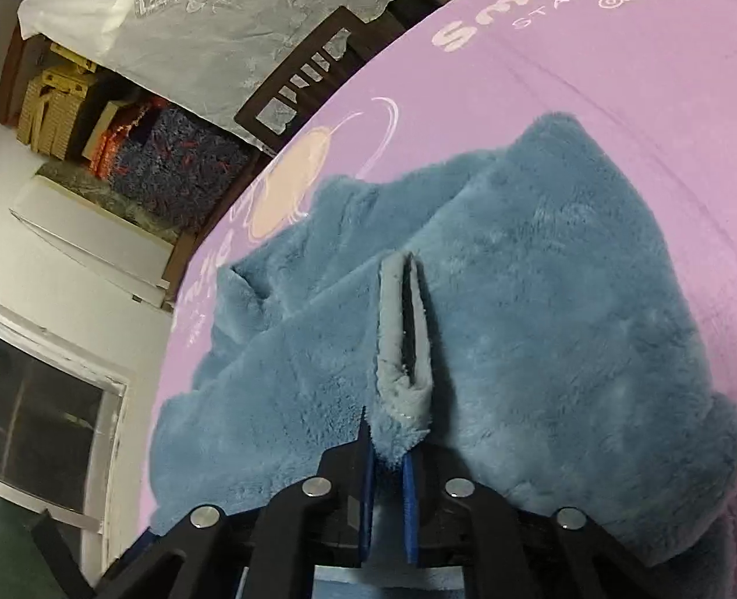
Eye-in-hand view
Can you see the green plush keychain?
no
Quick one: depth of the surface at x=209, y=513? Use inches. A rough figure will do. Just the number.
3
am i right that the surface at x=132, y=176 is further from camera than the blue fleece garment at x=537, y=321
yes
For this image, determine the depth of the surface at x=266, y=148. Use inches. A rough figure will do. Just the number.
44
